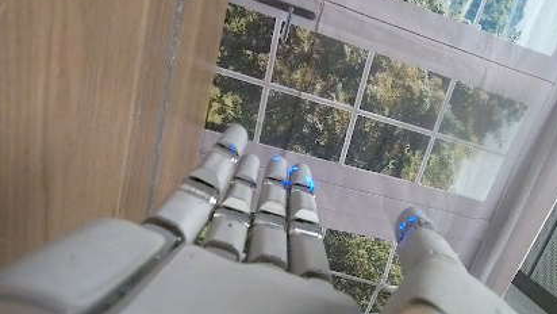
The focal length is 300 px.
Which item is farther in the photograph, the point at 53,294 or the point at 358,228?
the point at 358,228

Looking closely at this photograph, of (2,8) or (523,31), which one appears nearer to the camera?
(2,8)

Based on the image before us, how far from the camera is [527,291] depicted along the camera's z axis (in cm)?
124.4

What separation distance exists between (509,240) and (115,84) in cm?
87.9

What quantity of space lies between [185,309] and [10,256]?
7.89 inches

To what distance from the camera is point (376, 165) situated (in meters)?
0.68

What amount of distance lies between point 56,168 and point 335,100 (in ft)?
1.71

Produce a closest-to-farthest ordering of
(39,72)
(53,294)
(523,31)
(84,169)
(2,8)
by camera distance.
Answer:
(53,294)
(2,8)
(39,72)
(84,169)
(523,31)

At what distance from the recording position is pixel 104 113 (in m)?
0.28

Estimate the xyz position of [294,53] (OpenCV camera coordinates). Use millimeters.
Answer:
(36, -189, 634)

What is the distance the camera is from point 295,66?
64.0cm

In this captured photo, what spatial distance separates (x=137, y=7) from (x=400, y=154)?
56.9 centimetres

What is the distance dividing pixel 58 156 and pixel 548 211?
37.50 inches

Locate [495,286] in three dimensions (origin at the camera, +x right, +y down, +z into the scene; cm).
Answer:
(60.0, 32.8, 73.3)

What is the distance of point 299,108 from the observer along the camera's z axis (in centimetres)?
65.8

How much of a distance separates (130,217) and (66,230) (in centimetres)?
12.2

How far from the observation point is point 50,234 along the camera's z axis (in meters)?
0.23

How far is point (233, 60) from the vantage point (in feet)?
2.10

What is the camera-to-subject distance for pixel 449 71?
0.63m

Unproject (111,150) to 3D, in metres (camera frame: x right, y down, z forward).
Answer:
(-0.148, -0.003, 0.299)

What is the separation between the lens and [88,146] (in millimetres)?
263

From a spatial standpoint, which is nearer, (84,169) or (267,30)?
(84,169)

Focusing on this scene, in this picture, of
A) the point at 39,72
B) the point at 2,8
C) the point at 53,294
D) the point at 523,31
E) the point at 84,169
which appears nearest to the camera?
the point at 53,294
